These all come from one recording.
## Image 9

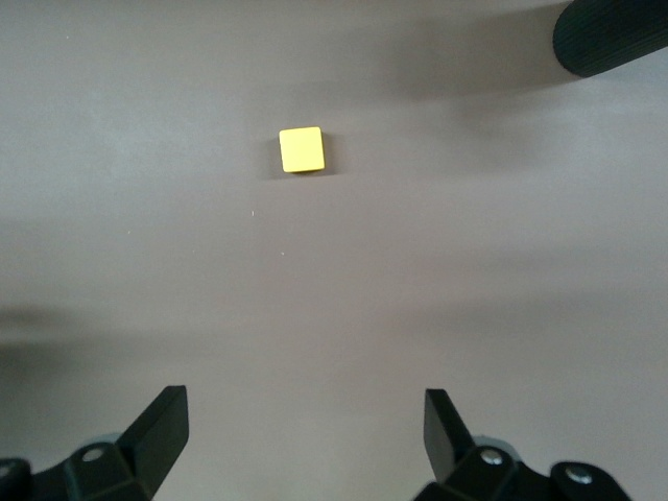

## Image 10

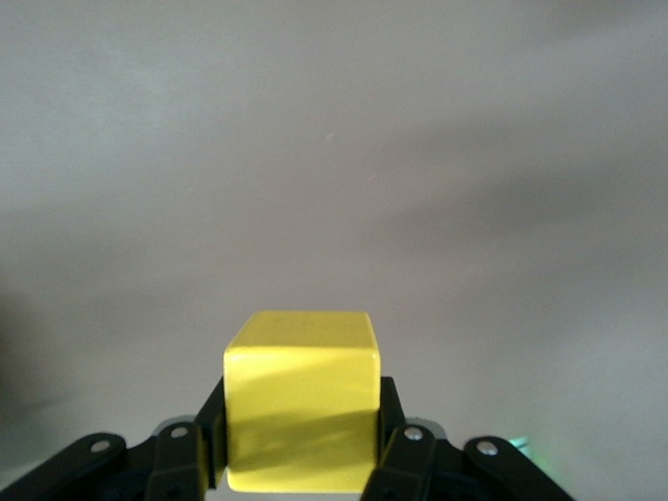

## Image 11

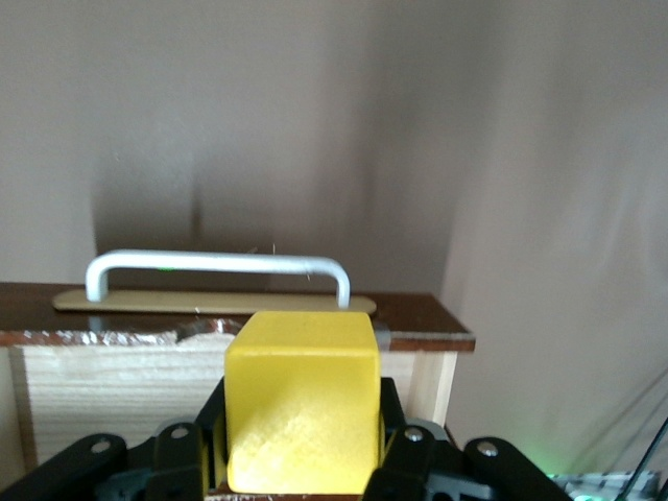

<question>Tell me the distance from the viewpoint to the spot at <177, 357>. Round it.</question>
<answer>31 cm</answer>
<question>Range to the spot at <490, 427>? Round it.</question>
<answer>53 cm</answer>
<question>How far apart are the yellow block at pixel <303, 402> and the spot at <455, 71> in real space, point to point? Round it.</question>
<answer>36 cm</answer>
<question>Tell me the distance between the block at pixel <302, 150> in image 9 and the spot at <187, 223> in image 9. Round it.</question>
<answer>19 cm</answer>
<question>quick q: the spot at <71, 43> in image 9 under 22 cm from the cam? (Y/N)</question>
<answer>N</answer>
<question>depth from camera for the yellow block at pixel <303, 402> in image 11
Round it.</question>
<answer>13 cm</answer>
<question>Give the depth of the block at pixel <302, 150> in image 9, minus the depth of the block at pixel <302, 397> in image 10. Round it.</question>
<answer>35 cm</answer>
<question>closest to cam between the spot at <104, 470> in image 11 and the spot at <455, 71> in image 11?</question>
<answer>the spot at <104, 470> in image 11</answer>
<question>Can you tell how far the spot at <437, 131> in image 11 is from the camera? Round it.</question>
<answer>40 cm</answer>
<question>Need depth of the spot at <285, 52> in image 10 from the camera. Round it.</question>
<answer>42 cm</answer>
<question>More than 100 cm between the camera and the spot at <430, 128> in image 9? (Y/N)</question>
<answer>N</answer>
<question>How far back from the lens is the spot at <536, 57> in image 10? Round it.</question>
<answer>43 cm</answer>
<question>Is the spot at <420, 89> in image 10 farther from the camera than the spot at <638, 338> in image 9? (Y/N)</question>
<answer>N</answer>
